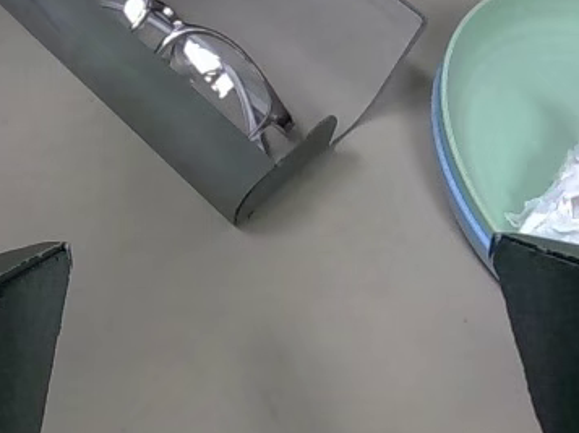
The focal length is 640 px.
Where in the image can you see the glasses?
(174, 49)

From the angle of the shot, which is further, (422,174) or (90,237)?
(422,174)

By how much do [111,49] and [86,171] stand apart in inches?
1.95

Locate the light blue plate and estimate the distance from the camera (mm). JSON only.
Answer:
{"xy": [456, 184], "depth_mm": 238}

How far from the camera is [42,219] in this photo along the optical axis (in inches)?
8.25

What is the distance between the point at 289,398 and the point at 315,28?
145mm

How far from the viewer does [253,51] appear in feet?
0.868

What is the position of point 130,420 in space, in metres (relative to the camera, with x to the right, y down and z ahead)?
(-0.048, 0.061, 0.188)

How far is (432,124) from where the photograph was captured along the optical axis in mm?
249

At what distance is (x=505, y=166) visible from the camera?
0.268 metres

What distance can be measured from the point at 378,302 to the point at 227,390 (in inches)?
2.43

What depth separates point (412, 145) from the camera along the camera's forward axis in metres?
0.264

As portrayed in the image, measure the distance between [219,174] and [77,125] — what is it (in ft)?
0.191

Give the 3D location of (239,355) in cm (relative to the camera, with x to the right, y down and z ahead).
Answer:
(-1.6, 4.5, 20.6)

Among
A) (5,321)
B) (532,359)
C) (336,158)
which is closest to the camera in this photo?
(5,321)

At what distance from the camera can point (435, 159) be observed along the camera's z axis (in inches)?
10.38

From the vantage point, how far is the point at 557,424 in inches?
3.53

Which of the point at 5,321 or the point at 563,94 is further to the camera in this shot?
the point at 563,94

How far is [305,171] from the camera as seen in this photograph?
0.804 ft
